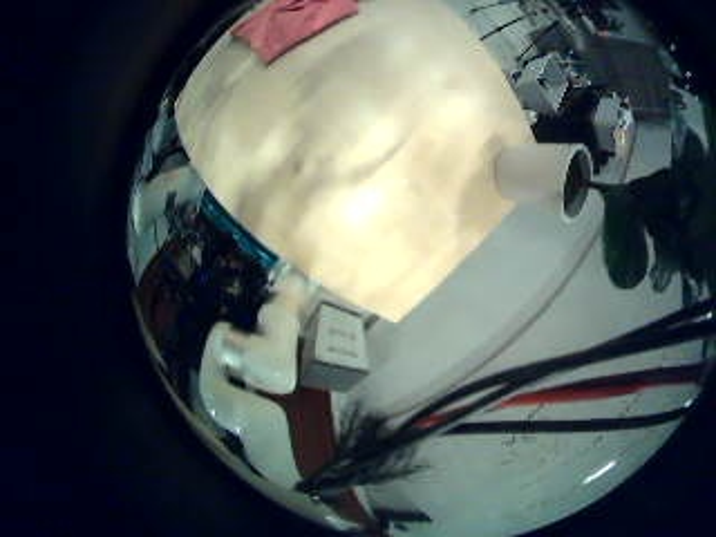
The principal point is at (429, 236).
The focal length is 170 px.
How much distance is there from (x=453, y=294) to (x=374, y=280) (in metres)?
0.682

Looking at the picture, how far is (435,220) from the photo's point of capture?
0.440 metres

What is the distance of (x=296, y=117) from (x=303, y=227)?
0.779 ft

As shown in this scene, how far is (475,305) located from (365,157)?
2.851 ft

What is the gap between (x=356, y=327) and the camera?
119.5 centimetres

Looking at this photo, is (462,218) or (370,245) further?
(462,218)

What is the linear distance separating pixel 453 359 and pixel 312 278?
0.778 m

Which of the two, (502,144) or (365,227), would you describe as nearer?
(365,227)

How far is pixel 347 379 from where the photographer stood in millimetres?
865

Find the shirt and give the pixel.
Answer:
[296,23]

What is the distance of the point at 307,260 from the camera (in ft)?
1.155

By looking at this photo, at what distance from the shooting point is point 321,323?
991mm

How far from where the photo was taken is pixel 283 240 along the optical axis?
0.312 meters

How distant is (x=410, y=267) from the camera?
46.8 centimetres

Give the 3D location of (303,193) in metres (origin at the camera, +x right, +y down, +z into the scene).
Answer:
(-0.269, -0.091, 0.298)

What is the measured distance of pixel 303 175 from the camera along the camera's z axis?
0.285m

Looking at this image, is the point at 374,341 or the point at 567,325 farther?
the point at 374,341

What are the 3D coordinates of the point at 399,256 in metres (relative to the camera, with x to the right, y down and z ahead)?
(-0.081, 0.053, 0.442)
